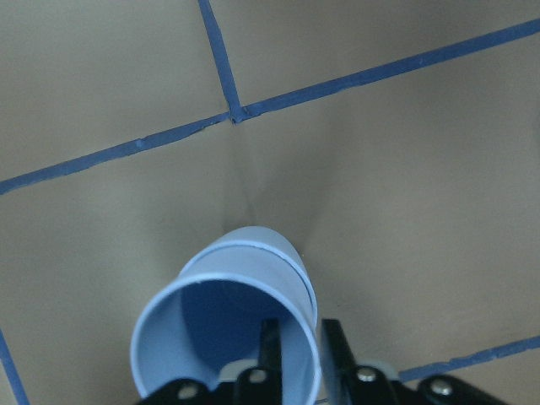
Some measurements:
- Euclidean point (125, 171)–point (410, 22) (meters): 0.241
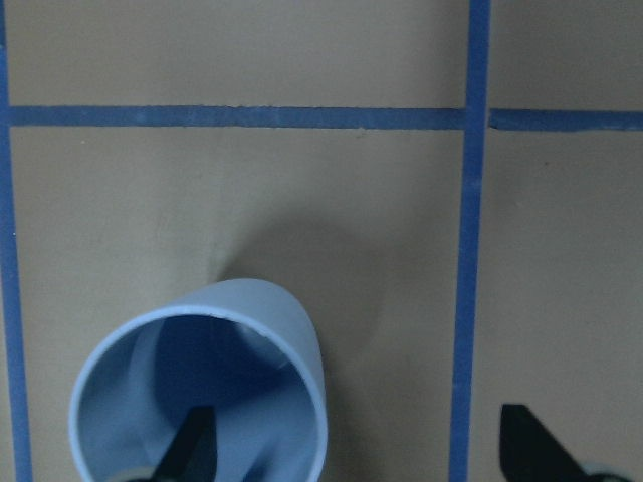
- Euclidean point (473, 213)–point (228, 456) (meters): 0.156
